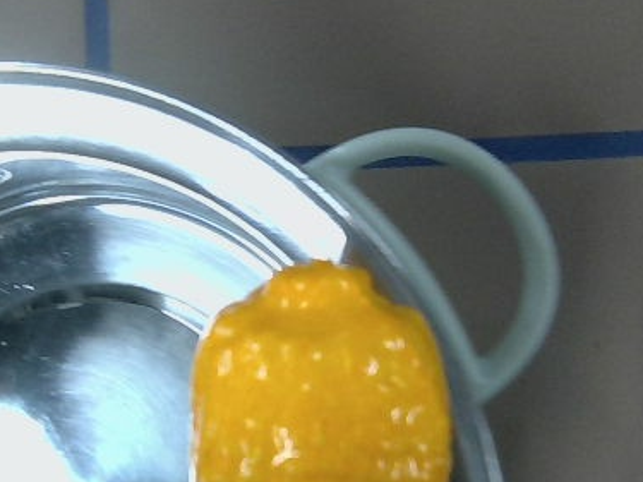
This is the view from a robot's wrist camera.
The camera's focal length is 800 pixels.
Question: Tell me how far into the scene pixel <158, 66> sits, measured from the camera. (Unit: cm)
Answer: approx. 32.5 cm

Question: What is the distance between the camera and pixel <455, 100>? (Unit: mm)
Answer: approx. 325 mm

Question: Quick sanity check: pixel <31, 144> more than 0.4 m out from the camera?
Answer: no

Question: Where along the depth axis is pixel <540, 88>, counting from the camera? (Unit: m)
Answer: approx. 0.325 m

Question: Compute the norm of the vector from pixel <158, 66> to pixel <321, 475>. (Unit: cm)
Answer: approx. 24.2 cm

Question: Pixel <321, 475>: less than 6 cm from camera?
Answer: no

